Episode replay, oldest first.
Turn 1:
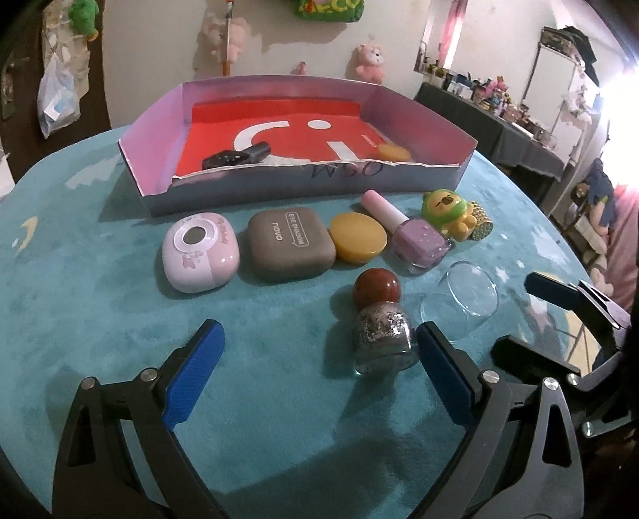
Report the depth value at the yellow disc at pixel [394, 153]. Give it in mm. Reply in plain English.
I'd say 242mm.
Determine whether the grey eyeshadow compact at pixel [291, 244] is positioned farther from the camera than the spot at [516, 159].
no
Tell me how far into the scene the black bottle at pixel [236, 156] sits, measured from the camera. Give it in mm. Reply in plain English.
181mm.
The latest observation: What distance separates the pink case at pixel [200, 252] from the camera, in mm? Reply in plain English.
Maybe 118mm.
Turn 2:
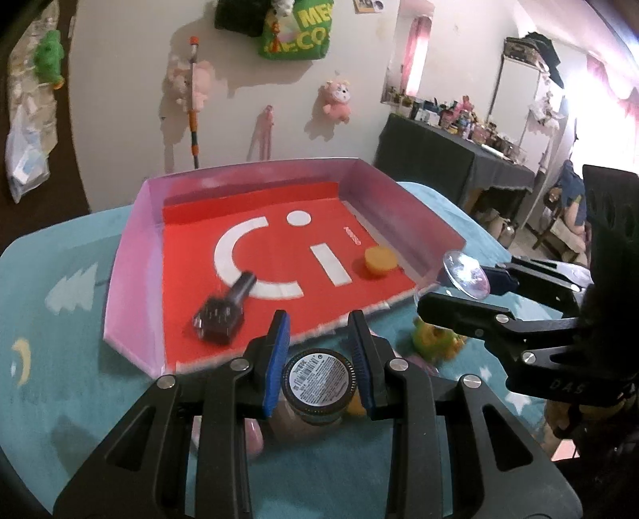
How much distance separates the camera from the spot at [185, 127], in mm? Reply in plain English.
The depth is 956mm.
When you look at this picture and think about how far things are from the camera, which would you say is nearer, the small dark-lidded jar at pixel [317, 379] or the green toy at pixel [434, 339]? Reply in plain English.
It's the small dark-lidded jar.
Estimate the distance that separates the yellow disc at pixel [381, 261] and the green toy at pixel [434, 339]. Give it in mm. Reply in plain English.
approx 105mm
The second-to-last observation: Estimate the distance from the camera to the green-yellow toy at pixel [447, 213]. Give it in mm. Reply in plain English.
Looks like 168mm.
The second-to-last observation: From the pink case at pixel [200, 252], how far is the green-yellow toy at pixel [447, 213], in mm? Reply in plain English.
The distance is about 171mm.
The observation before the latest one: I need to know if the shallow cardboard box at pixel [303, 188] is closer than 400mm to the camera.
yes
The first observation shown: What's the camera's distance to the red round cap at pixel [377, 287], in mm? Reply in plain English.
I'd say 121mm.
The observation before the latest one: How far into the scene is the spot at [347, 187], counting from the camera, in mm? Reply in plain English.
Roughly 196mm from the viewpoint.
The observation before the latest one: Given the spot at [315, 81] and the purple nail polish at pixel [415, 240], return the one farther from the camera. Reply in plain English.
It would be the spot at [315, 81].
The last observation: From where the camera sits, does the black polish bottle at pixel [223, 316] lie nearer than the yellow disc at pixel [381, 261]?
yes
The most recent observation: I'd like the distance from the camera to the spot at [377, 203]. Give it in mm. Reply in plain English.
Estimated at 345mm.
